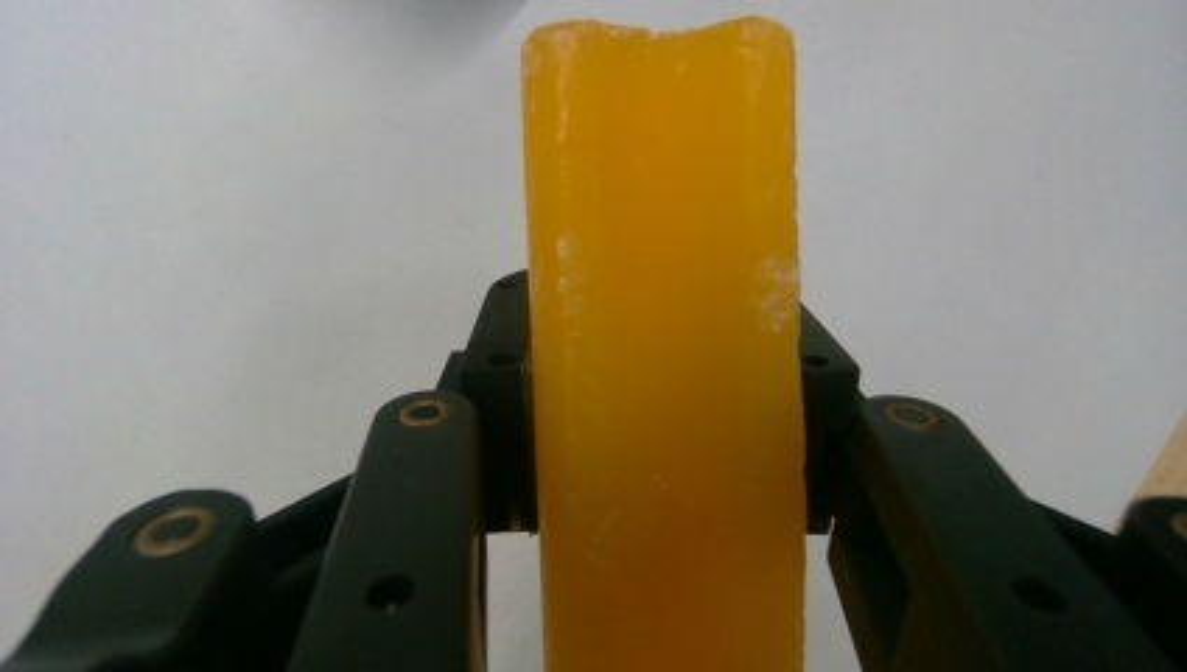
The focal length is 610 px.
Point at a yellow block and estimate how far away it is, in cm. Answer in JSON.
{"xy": [656, 107], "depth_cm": 7.3}
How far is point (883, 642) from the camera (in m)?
0.069
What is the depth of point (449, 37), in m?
0.208
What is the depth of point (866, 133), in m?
0.200
